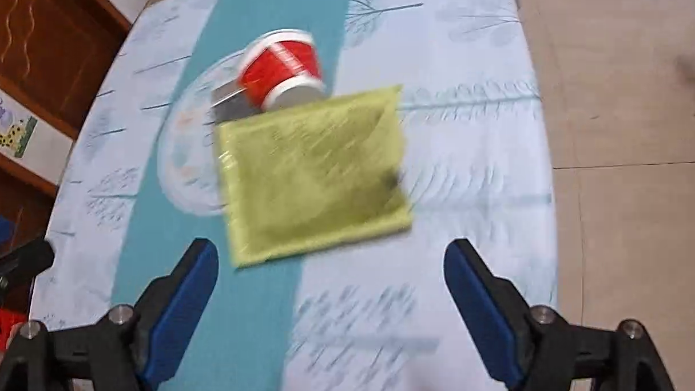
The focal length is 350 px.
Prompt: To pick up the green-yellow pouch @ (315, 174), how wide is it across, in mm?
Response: 107

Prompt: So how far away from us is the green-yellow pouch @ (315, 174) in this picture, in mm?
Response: 238

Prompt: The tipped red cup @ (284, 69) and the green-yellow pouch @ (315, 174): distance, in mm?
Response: 97

